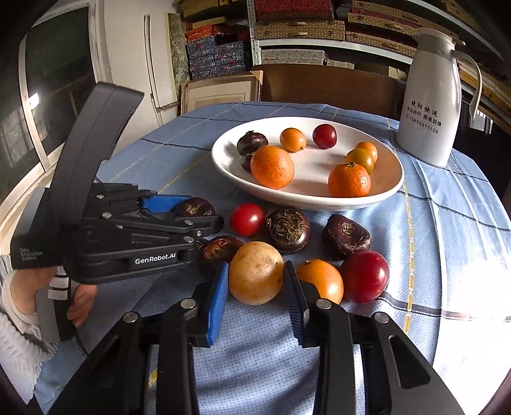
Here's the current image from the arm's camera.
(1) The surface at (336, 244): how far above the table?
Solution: 0.7 inches
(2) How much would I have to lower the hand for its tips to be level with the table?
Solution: 0.9 inches
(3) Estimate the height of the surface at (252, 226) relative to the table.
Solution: 0.6 inches
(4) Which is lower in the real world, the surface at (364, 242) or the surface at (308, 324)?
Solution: the surface at (364, 242)
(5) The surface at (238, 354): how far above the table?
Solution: 0.0 inches
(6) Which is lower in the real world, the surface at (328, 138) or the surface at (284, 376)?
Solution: the surface at (284, 376)
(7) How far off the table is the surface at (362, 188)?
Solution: 1.4 inches
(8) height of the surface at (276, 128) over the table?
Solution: 0.8 inches
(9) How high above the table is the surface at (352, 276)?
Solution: 1.1 inches
